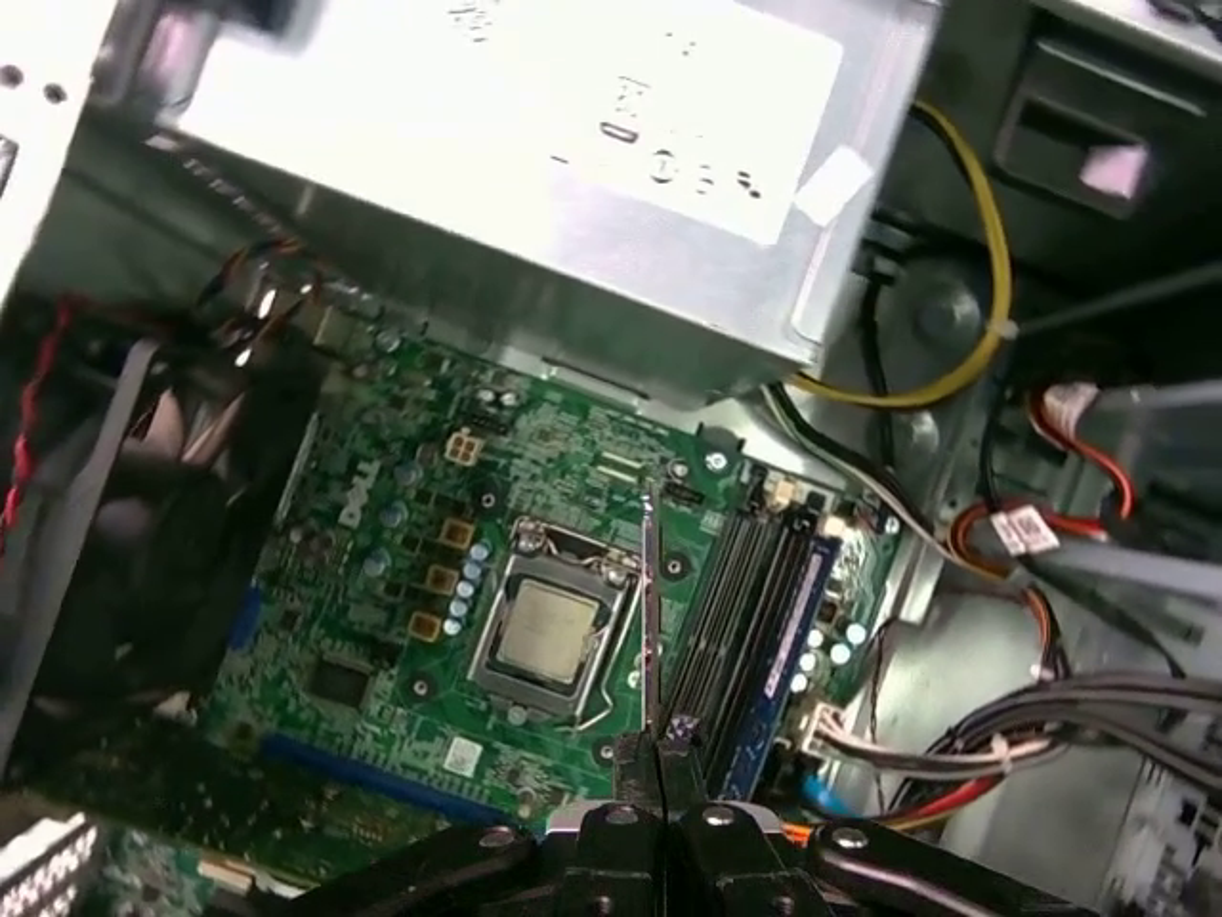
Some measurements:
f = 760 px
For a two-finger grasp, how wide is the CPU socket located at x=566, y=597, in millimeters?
About 45 millimeters, judging by the image.
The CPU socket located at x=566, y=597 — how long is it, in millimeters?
Looks like 67 millimeters.
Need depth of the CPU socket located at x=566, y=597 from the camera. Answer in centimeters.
Roughly 28.2 centimeters.
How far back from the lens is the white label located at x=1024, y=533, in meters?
I'd say 0.221 meters.
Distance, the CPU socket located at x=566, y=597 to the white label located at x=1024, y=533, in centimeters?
approx 15.3 centimeters
